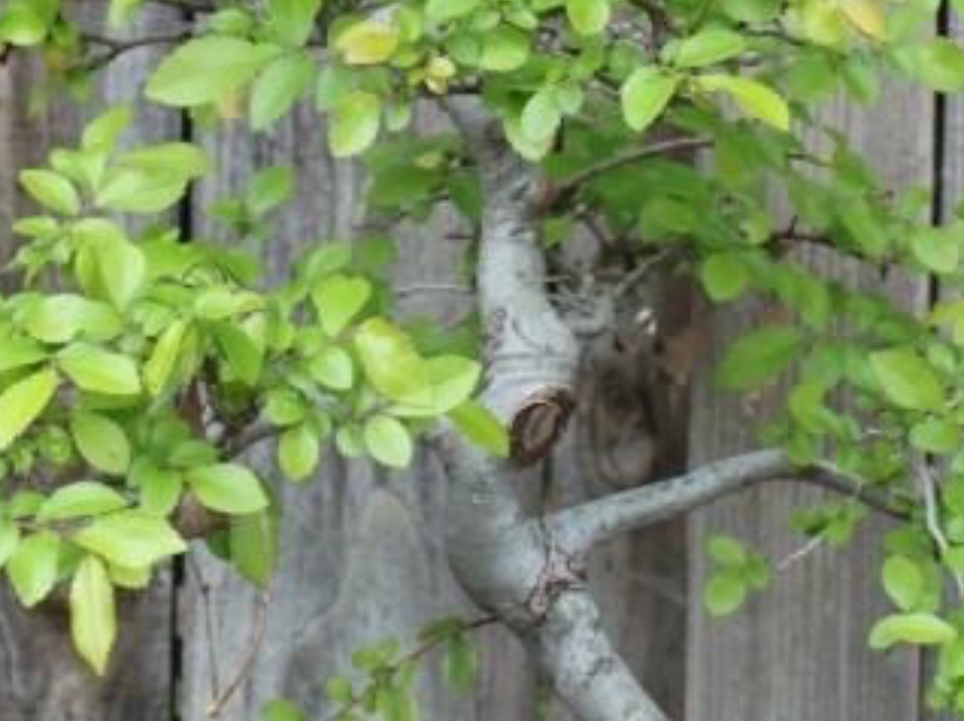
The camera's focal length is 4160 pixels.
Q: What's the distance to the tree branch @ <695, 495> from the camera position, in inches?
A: About 52.8 in.
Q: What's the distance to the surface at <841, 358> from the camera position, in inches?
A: About 51.8 in.
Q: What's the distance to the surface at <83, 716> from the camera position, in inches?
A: About 60.5 in.
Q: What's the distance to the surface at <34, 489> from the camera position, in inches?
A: About 44.8 in.
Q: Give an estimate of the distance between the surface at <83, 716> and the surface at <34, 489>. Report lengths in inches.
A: About 16.4 in.
